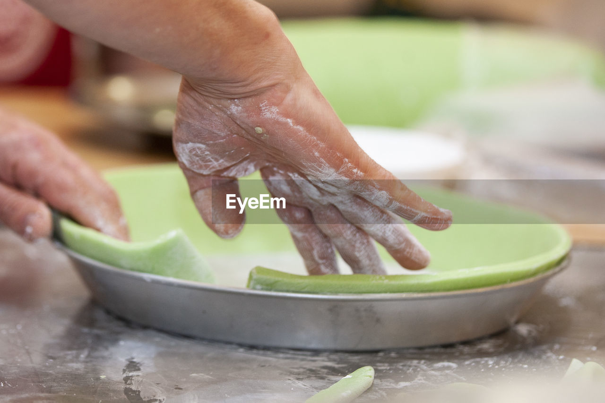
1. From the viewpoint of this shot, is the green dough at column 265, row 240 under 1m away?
Yes.
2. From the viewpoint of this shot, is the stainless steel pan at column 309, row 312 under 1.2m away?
Yes.
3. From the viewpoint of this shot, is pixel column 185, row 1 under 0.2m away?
No.
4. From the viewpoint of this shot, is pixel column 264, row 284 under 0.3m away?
No.
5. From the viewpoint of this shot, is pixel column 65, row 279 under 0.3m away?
No.
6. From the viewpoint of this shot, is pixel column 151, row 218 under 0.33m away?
No.
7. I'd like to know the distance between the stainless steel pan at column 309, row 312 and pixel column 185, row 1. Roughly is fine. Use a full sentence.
Measured in 3D, the distance from the stainless steel pan at column 309, row 312 to pixel column 185, row 1 is 0.17m.
